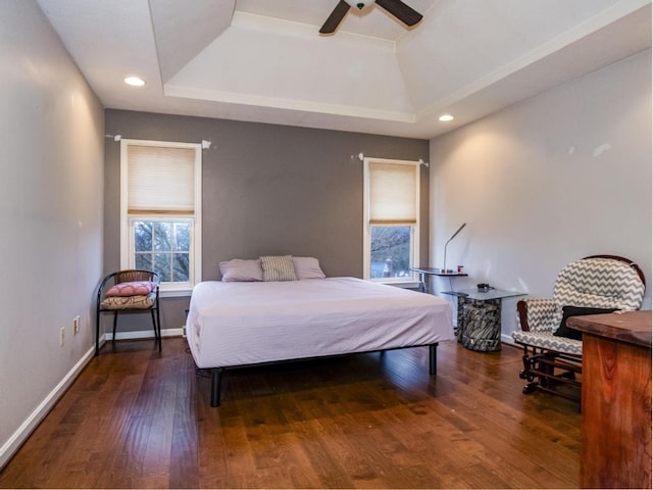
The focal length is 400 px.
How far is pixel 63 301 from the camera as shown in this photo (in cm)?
297

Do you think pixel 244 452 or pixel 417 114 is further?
pixel 417 114

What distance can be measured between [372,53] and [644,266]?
3.14 metres

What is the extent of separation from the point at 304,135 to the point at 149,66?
6.92ft

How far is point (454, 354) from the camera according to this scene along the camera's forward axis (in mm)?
3930

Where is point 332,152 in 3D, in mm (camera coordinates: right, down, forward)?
(73, -1208, 5211)

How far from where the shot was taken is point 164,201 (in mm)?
4543

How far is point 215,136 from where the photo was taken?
4.71 metres

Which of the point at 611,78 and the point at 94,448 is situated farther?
the point at 611,78

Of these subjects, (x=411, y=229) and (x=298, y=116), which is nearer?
(x=298, y=116)

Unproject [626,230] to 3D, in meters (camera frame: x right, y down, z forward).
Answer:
(2.41, -0.12, 3.19)

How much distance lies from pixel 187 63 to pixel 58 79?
4.01 feet

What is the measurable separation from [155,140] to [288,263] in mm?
2047

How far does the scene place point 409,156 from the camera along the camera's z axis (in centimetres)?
561

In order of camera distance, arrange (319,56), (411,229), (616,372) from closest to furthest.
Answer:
(616,372), (319,56), (411,229)

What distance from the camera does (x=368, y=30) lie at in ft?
12.9

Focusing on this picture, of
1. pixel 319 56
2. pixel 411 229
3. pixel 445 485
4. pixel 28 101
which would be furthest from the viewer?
pixel 411 229

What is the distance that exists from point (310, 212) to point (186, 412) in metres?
3.01

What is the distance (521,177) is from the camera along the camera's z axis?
4.16m

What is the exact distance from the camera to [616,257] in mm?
3193

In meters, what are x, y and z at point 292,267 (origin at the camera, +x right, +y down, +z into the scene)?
(-0.39, 0.26, 4.60)

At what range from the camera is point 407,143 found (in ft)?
18.4

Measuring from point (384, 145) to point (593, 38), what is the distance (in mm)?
2857
